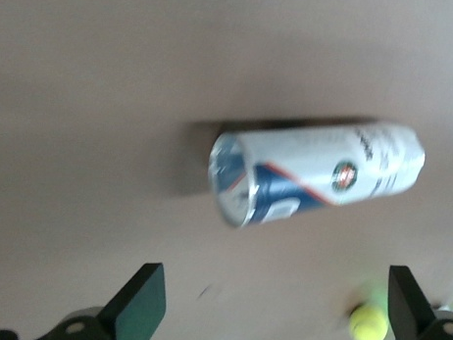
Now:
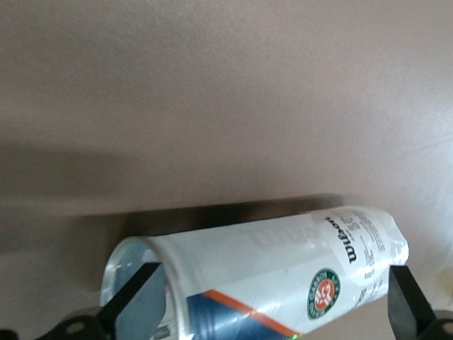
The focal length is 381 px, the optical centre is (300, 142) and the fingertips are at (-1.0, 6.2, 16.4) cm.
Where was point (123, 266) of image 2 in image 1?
[221, 153]
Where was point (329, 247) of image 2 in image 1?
[351, 147]
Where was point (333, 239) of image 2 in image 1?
[356, 142]
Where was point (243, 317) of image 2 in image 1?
[288, 180]
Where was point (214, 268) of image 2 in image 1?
[271, 152]
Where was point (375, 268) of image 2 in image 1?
[388, 167]
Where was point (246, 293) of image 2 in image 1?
[289, 167]
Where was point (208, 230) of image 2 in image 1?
[269, 131]
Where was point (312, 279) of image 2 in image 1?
[335, 165]
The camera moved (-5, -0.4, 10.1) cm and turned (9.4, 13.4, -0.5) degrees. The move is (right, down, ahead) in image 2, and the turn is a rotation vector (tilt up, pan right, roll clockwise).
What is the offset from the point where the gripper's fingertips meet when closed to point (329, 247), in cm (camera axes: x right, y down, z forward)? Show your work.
In image 1: (351, 147)
Lens distortion: small
Without the rotation = (351, 147) rotated by (-9.4, -13.4, 0.5) degrees = (261, 210)
Shift in x = 261 − 329 = -68 px
Pixels from centre = 261 − 300 = -39 px
Depth = (focal length × move right − pixels from centre × move ahead) ÷ shift = (381 × (-5) − (-39) × 10.1) ÷ (-68) = (-1905 − (-393.9)) ÷ (-68) = -1511.1 ÷ (-68) = 22.2 cm
Right of the camera = (x − centre x) × depth ÷ focal length = (329 − 300) × 22.2 ÷ 381 = 1.7 cm
Down from the camera = (y − centre y) × depth ÷ focal length = (247 − 142) × 22.2 ÷ 381 = 6.1 cm
From the fingertips = (right, down, depth) − fingertips = (1.7, 6.1, 22.2) − (-1.0, 6.2, 16.4) = (2.7, -0.1, 5.8) cm
Between the fingers? no
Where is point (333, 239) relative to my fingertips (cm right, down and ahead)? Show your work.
In image 1: (356, 142)
Lens distortion: small
Without the rotation = (356, 142) rotated by (-9.4, -13.4, 0.5) degrees = (266, 205)
Shift in x = 266 − 333 = -67 px
Pixels from centre = 266 − 300 = -34 px
Depth = (focal length × move right − pixels from centre × move ahead) ÷ shift = (381 × (-5) − (-34) × 10.1) ÷ (-67) = (-1905 − (-343.4)) ÷ (-67) = -1561.6 ÷ (-67) = 23.3 cm
Right of the camera = (x − centre x) × depth ÷ focal length = (333 − 300) × 23.3 ÷ 381 = 2.0 cm
Down from the camera = (y − centre y) × depth ÷ focal length = (239 − 142) × 23.3 ÷ 381 = 5.9 cm
From the fingertips = (right, down, depth) − fingertips = (2.0, 5.9, 23.3) − (-1.0, 6.2, 16.4) = (3.0, -0.3, 6.9) cm
Between the fingers? no
